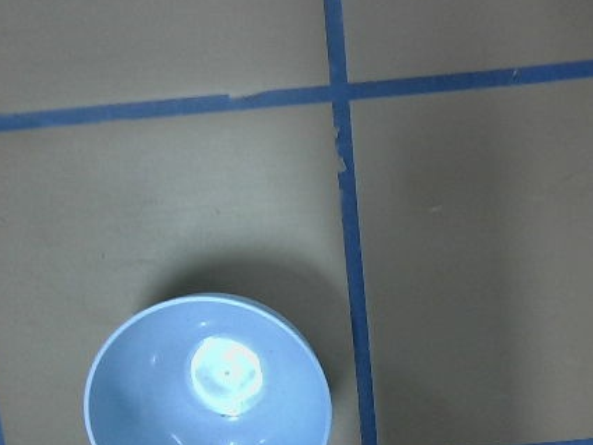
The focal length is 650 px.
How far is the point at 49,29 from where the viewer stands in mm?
385

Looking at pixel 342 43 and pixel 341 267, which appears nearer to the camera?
pixel 342 43

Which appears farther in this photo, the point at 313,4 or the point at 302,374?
the point at 302,374

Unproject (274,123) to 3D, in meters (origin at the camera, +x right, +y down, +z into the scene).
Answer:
(-0.013, -0.058, 0.385)

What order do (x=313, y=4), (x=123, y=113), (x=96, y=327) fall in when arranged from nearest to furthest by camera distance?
1. (x=313, y=4)
2. (x=123, y=113)
3. (x=96, y=327)

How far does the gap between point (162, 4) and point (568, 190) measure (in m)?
0.26

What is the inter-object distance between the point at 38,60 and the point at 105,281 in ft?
0.44

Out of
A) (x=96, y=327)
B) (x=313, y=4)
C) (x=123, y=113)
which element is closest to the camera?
(x=313, y=4)

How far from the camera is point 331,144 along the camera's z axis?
15.16 inches

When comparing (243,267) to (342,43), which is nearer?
(342,43)

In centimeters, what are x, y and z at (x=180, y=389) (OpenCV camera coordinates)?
(-7.3, 10.7, 42.2)

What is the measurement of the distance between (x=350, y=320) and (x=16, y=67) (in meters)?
0.25

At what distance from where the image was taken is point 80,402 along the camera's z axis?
441 millimetres

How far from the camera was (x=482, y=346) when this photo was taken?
0.41m

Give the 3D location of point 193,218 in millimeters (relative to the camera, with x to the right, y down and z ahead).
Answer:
(-62, -2, 404)

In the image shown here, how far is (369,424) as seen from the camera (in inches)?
16.75

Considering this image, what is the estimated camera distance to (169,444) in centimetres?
41.8

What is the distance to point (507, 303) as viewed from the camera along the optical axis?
1.305 ft

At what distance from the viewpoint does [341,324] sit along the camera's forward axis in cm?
41.2

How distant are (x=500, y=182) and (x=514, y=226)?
0.03m

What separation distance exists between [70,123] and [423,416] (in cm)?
28.5

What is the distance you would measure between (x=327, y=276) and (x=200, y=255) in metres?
0.08

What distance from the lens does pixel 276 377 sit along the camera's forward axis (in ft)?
1.35
